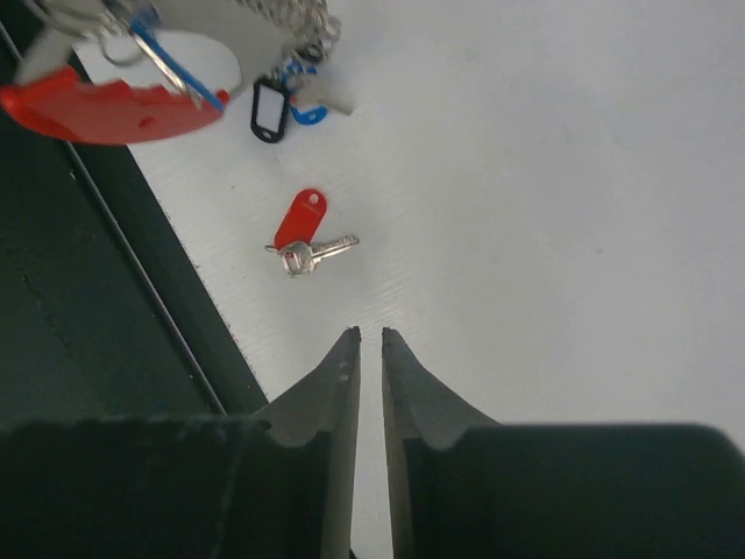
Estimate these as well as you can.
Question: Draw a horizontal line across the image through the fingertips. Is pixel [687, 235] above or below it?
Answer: Pixel [687, 235] appears above the fingertips in the image.

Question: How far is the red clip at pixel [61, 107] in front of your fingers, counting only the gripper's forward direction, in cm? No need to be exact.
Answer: 4 cm ahead.

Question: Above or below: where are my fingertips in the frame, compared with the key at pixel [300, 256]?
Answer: The fingertips appear below the key at pixel [300, 256] in the frame.

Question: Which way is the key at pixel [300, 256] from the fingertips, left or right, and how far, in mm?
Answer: My estimate is 48 mm left.

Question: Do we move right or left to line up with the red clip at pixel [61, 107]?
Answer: That's left.

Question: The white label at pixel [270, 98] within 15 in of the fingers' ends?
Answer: Yes.

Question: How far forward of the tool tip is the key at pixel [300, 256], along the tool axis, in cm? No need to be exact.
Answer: 13 cm forward.

